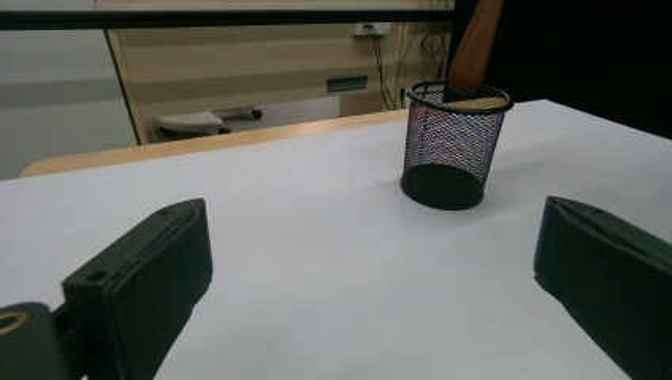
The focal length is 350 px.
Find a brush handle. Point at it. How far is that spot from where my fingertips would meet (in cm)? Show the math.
Where the fingertips would meet: at (365, 212), depth ≈ 11.4 cm
Brush handle: at (468, 70), depth ≈ 29.4 cm
Forward = object depth - fingertip depth = 29.4 - 11.4 = 18.0 cm
Right of the fingertips ≈ 10.4 cm
Down from the fingertips ≈ -11.0 cm
Distance = √(forward² + right² + down²) = √(18.0² + 10.4² + (-11.0)²) = 23.5 cm
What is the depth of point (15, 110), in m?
1.077
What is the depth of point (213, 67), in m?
1.310
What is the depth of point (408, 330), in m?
0.209
